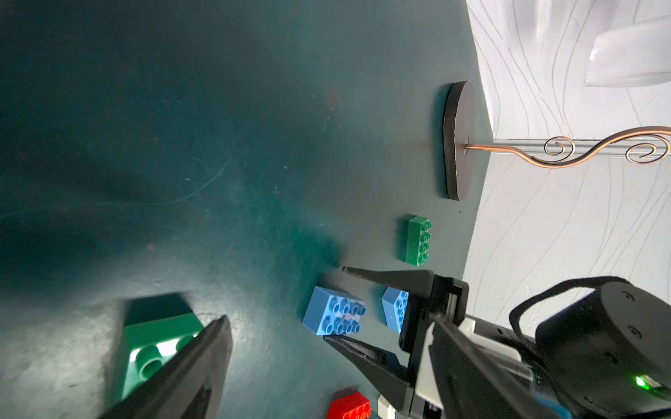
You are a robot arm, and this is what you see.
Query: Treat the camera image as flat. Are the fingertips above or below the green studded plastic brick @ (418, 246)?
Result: The fingertips appear below the green studded plastic brick @ (418, 246) in the camera image.
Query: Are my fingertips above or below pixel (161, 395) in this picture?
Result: The fingertips appear above pixel (161, 395) in the picture.
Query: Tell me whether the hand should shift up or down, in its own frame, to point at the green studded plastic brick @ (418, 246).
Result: The gripper should go down.
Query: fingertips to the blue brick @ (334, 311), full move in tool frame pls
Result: Shift 0.1 centimeters right, 8.1 centimeters down and 7.9 centimeters forward.
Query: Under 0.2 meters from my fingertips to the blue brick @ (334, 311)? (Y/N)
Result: Y
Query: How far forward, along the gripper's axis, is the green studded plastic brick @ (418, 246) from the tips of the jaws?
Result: Still 20.7 centimeters.
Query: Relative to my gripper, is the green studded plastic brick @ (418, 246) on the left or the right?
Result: right
